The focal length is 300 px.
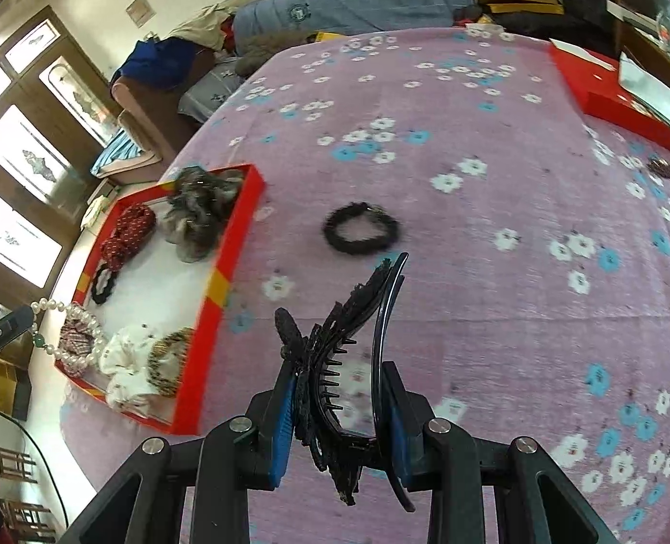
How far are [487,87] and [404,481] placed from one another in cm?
42.1

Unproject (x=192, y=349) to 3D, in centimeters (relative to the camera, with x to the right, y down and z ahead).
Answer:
(-10.8, 5.7, 19.9)

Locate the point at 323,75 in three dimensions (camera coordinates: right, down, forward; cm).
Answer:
(-2.0, -33.0, 41.6)

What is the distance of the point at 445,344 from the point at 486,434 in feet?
0.214

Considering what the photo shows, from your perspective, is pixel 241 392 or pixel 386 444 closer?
pixel 386 444

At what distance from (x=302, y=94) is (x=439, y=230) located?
327mm

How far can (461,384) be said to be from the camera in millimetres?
161

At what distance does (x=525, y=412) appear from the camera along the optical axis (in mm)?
139

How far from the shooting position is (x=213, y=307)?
0.226 metres

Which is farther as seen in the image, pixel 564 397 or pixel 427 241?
pixel 427 241

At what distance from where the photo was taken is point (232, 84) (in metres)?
1.379

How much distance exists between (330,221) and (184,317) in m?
0.158

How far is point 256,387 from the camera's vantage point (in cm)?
19.9

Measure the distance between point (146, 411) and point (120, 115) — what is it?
77.39 inches

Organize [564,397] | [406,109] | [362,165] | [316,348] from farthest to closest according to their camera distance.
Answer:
[406,109], [362,165], [564,397], [316,348]

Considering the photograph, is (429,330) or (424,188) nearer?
(429,330)

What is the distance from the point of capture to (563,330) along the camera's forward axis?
0.502ft

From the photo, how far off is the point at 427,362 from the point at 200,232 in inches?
8.54

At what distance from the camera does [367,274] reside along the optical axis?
8.54 inches

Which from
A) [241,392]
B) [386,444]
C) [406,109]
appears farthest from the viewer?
[406,109]

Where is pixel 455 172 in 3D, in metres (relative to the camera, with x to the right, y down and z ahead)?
(0.108, -0.091, 0.240)

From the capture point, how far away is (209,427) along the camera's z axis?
0.632 feet

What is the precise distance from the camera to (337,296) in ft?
0.708
